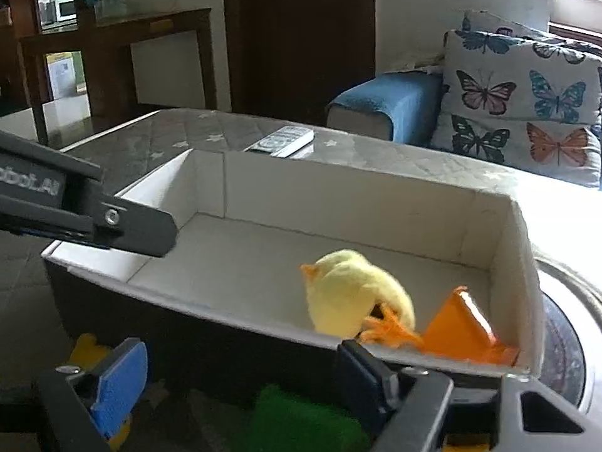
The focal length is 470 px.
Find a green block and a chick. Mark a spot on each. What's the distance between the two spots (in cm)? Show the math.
Green block: pixel (294, 436), depth ~ 19.8 cm
Chick: pixel (346, 286), depth ~ 25.4 cm
Offset in the image plane ~ 7.2 cm
Depth offset = 25.4 - 19.8 = 5.6 cm
Distance = sqrt(offset in the image plane**2 + depth offset**2) = sqrt(7.2**2 + 5.6**2) = 9.1 cm
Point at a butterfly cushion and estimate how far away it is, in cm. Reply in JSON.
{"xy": [520, 102], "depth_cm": 128.8}
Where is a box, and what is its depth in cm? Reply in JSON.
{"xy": [221, 317], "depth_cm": 21.6}
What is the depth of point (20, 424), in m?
0.080
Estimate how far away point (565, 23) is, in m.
1.708
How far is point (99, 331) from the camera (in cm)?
27.1
